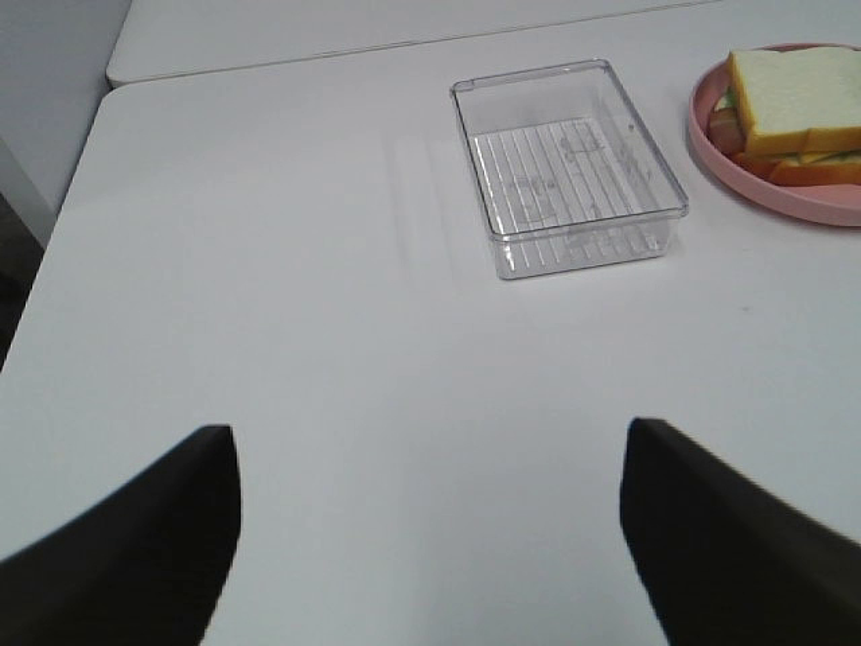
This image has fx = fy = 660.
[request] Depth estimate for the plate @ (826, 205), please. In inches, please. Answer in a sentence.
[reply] It's about 18.1 in away.
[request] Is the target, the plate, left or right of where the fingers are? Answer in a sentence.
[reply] Pretty sure it's right.
